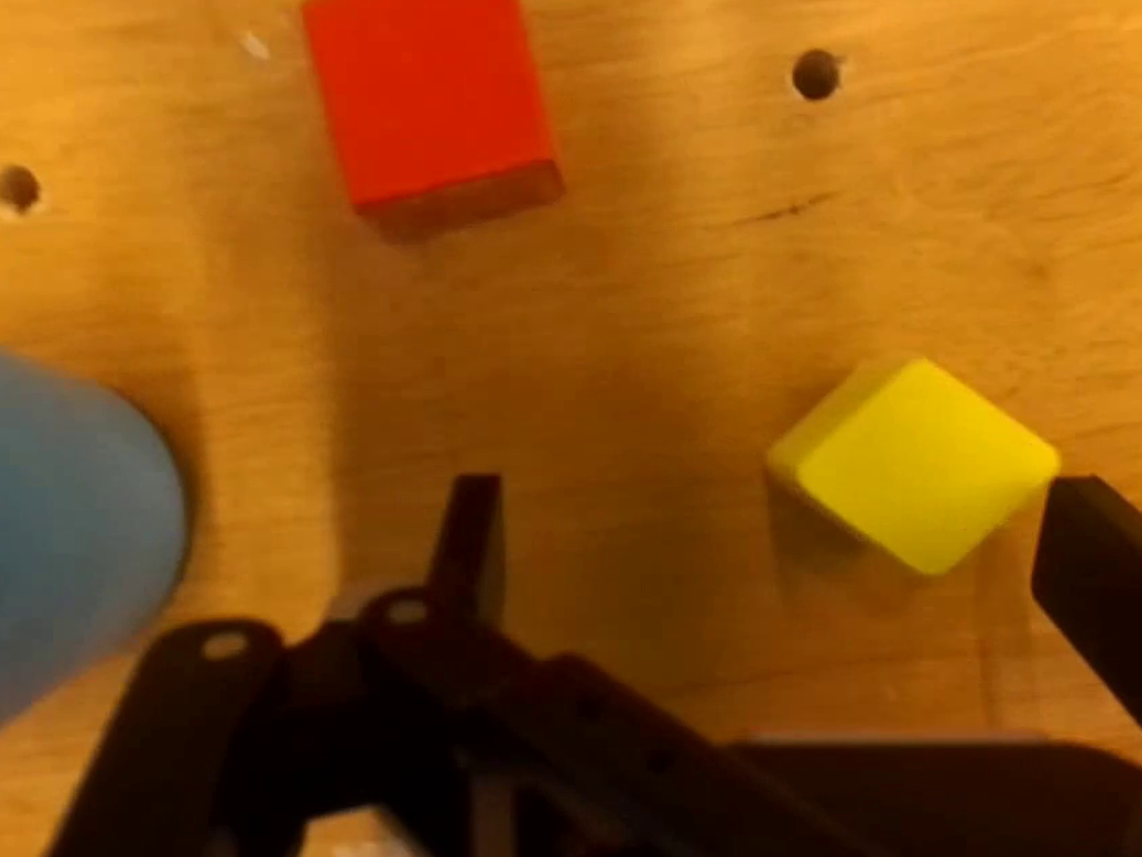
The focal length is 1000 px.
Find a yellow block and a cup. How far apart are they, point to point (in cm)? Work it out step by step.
Yellow block: pixel (925, 468), depth ≈ 16.9 cm
Cup: pixel (45, 487), depth ≈ 14.3 cm
Gap across the image ≈ 13.5 cm
Depth gap = 16.9 - 14.3 = 2.6 cm
Distance = sqrt(gap across the image^2 + depth gap^2) = sqrt(13.5^2 + 2.6^2) = 13.7 cm
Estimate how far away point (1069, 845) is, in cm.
8.4
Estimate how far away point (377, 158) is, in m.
0.173
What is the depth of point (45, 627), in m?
0.145
